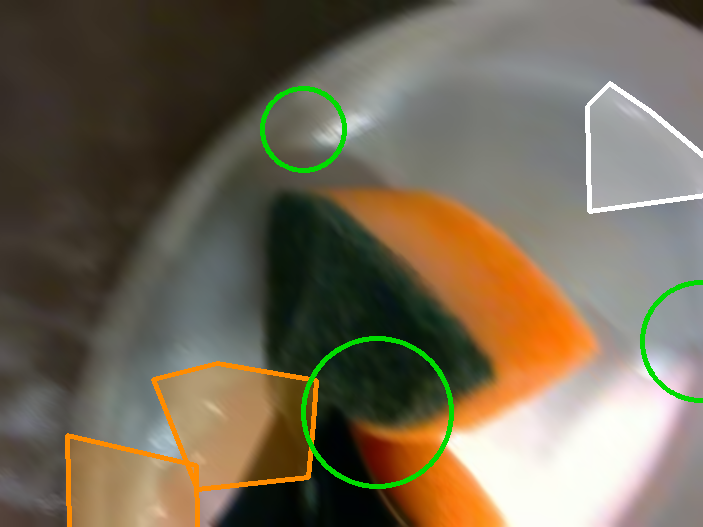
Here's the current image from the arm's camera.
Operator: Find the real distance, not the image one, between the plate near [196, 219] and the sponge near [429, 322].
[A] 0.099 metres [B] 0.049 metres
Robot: B
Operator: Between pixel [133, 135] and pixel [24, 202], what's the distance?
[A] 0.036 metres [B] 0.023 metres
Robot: B
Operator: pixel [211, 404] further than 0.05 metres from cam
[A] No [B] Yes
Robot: B
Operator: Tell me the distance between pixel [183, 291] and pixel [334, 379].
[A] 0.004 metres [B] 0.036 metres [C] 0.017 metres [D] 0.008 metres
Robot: B
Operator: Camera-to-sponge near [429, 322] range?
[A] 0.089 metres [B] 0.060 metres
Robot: A
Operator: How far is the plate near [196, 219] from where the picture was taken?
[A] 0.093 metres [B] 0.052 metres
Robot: A
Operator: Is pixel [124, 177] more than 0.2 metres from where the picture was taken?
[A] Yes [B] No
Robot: B
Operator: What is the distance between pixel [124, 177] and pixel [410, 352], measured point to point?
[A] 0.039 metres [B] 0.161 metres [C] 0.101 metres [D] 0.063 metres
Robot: D
